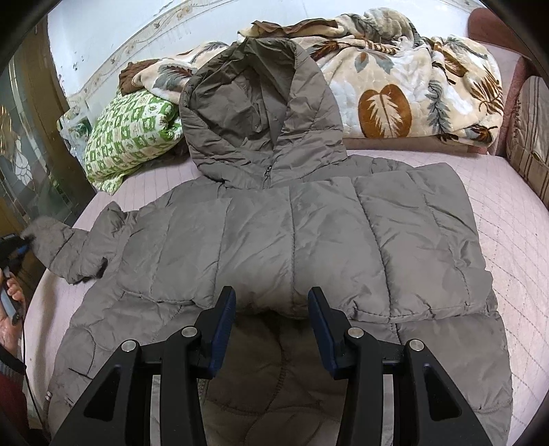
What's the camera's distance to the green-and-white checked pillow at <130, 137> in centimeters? From where the picture was taken, the green-and-white checked pillow at <130, 137> is about 40.2 cm away.
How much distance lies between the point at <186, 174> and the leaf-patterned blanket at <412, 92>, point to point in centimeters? The distance from the point at <186, 174> to the leaf-patterned blanket at <412, 92> is 54.9 cm.
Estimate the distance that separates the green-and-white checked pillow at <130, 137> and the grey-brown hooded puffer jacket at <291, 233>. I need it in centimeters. The vector from the green-and-white checked pillow at <130, 137> to the grey-brown hooded puffer jacket at <291, 233> has a length of 49.7 cm.
